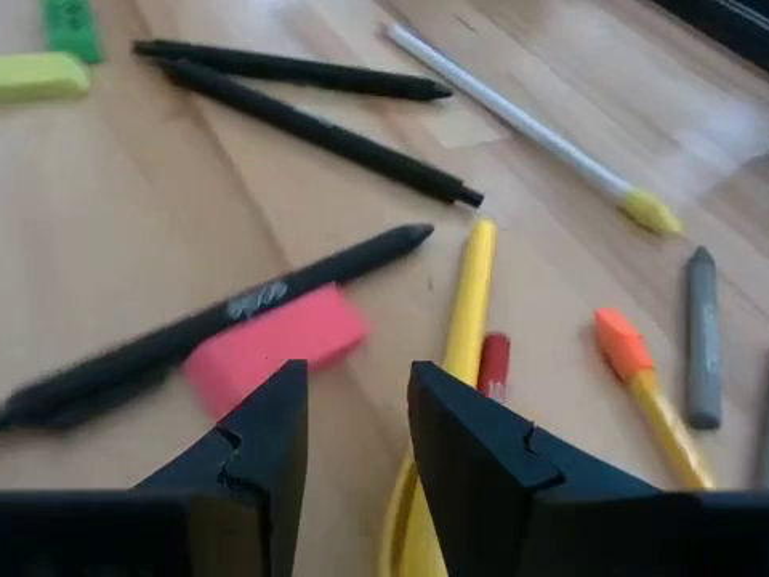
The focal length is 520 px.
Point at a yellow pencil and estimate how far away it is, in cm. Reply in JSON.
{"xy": [467, 305], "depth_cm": 16.3}
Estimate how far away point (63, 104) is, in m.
0.197
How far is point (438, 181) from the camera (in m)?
0.200
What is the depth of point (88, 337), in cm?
14.0
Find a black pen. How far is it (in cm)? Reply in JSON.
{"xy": [207, 327], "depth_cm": 13.9}
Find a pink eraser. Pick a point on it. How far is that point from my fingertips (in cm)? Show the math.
Where the fingertips would meet: at (366, 381), depth ≈ 10.9 cm
Pink eraser: at (279, 347), depth ≈ 14.1 cm
Ahead = object depth − fingertip depth = 14.1 − 10.9 = 3.2 cm
Right of the fingertips ≈ -2.0 cm
Down from the fingertips ≈ -0.4 cm
Straight-line distance = √(ahead² + right² + down²) = √(3.2² + (-2.0)² + (-0.4)²) = 3.8 cm
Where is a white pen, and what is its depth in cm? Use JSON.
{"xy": [510, 111], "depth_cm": 24.5}
